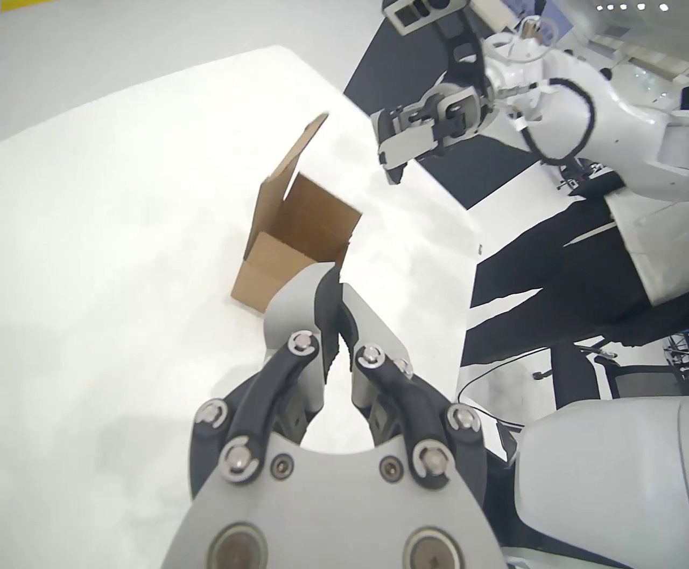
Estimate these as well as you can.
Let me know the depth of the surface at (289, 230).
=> Approx. 27.3 centimeters
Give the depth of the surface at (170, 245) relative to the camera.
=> Approx. 26.4 centimeters
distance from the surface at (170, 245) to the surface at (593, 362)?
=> Approx. 195.5 centimeters
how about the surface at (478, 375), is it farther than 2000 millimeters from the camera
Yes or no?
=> No
